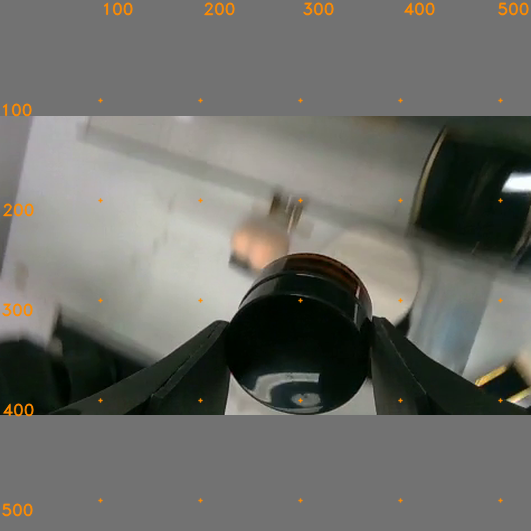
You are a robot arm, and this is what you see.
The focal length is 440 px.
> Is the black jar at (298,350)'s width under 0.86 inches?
Nope
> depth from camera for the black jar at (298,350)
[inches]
5.2 inches
